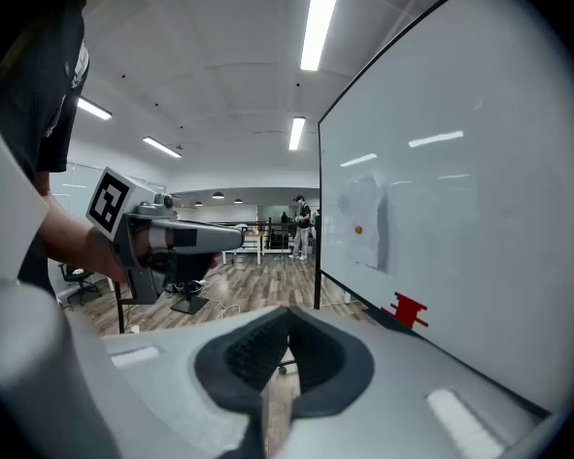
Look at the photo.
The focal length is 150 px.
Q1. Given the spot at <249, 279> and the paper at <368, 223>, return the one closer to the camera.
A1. The paper at <368, 223> is closer to the camera.

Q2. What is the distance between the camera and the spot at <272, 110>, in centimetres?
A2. Estimated at 314.1 centimetres.

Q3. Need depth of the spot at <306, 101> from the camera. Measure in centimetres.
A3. Looks like 277.5 centimetres.

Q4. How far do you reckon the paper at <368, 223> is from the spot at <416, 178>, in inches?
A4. Estimated: 8.5 inches.

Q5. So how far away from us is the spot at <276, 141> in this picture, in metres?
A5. Looks like 4.305 metres.

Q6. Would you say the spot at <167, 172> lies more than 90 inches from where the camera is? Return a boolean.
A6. True

